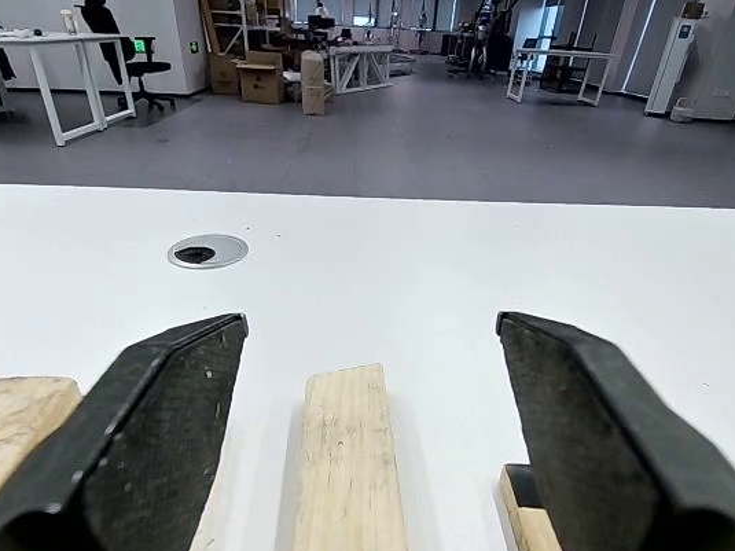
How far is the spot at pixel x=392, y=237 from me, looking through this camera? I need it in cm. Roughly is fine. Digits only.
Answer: 37
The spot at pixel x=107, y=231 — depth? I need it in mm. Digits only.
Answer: 353
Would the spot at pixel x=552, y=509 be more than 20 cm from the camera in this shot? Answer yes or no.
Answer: No.
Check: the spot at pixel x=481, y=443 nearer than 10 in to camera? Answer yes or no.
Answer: Yes.
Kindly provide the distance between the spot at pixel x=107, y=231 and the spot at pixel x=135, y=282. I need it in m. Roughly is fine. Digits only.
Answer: 0.09
